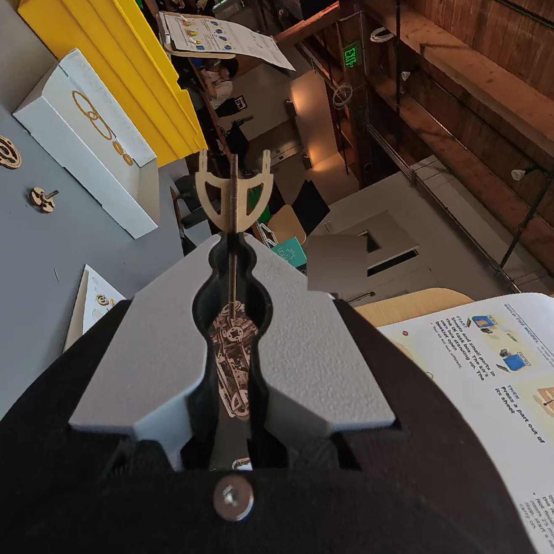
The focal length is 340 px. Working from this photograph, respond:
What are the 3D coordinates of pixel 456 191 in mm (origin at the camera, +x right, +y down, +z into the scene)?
(2559, -1265, 5243)

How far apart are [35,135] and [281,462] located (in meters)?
0.345

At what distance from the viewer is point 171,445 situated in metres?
0.070

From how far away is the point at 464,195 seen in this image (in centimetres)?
517.3

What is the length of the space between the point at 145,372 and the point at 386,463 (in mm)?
50

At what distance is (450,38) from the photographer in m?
3.997

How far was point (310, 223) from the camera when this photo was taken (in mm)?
2211

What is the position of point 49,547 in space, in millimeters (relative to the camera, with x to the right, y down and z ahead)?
(-31, 36, 43)

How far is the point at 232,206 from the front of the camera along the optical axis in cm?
13.4

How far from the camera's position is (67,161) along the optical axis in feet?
0.970

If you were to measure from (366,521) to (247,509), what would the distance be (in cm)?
1.7

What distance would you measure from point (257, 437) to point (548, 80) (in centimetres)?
419.4

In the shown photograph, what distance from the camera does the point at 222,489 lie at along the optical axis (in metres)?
0.053

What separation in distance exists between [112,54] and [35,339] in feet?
1.265

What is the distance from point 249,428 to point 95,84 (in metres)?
0.453

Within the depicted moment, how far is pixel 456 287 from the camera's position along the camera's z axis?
15.376ft

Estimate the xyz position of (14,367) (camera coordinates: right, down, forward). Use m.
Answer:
(-0.149, 0.051, 0.175)

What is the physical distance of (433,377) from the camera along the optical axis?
40.7 cm
